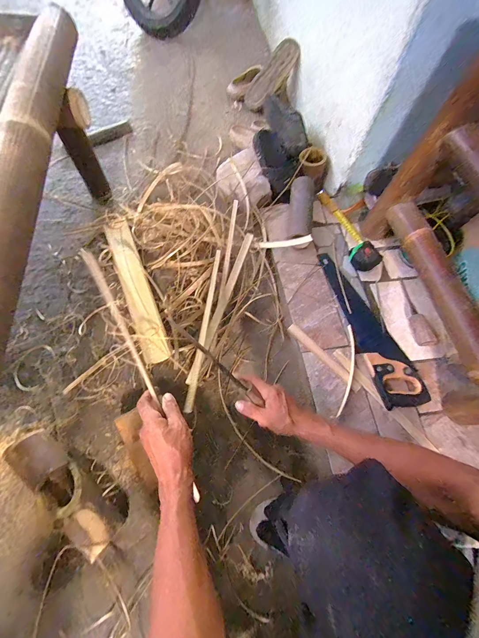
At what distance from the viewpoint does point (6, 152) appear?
43.1cm

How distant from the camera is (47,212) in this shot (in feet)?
2.745

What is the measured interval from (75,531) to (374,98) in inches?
44.31

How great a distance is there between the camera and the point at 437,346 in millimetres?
675

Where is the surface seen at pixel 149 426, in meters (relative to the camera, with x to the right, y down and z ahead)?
(-0.136, 0.163, 0.409)

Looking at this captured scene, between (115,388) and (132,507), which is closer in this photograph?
(132,507)

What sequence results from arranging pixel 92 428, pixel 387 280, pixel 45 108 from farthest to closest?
pixel 387 280, pixel 92 428, pixel 45 108

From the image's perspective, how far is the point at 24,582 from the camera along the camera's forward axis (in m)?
0.519

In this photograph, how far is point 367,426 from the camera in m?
0.617

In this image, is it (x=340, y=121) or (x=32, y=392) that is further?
(x=340, y=121)

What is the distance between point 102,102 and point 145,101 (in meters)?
0.164

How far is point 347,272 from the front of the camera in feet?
2.560

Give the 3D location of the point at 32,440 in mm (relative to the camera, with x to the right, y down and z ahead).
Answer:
(-431, 255, 563)

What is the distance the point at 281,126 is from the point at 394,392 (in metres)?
0.854

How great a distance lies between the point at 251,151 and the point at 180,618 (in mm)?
1057

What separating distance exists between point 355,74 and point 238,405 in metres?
0.912

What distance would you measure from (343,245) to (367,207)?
15.2 centimetres

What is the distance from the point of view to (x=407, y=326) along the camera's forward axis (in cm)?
71.0

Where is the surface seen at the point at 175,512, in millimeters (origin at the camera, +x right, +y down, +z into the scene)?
(-83, 250, 349)

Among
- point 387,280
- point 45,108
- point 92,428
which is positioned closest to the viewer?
point 45,108

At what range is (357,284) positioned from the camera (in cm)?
76.4

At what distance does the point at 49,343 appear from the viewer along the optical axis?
26.99 inches

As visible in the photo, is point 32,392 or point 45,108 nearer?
point 45,108
